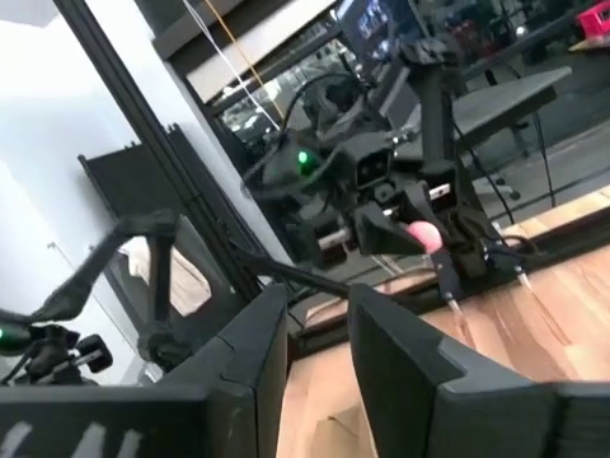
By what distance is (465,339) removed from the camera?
1.895ft

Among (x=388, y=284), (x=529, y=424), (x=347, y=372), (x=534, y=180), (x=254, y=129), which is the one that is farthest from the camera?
(x=254, y=129)

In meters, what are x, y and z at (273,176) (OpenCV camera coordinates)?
(-0.037, -0.062, 0.488)

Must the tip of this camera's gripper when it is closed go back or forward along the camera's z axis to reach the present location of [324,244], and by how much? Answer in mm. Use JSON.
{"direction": "forward", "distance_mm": 328}

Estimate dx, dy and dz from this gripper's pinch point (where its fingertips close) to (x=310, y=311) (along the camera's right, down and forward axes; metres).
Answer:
(0.006, 0.156, 0.775)

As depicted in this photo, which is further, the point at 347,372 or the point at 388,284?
the point at 388,284

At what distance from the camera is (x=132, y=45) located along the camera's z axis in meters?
3.31

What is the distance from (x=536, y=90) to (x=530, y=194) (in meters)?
1.98

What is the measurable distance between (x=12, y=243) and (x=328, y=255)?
3.18 m

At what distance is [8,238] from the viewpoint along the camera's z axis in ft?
9.22

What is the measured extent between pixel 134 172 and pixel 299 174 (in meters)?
3.12

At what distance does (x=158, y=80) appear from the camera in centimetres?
337.0

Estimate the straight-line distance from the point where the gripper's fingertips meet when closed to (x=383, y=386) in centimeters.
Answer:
3.3

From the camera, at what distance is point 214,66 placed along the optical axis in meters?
3.39

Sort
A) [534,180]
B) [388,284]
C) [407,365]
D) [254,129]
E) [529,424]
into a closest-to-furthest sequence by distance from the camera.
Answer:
[529,424] → [407,365] → [388,284] → [534,180] → [254,129]

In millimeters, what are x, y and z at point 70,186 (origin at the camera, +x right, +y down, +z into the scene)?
(-1776, -323, 3025)

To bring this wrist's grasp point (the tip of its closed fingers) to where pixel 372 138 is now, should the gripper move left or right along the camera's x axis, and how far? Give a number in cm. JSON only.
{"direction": "right", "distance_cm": 6.9}

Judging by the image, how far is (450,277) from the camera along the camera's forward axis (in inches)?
27.52

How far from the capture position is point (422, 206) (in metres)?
0.43

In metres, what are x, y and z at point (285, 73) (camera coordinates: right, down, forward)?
(-0.166, -1.284, 3.400)

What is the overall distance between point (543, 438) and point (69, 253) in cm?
330.2

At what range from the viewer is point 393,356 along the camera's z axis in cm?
7.4

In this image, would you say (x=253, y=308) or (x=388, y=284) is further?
(x=388, y=284)

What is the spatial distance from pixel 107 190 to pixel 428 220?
10.254 ft

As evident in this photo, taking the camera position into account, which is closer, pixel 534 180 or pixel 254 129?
pixel 534 180

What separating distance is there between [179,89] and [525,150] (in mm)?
2876

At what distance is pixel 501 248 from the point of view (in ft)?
2.16
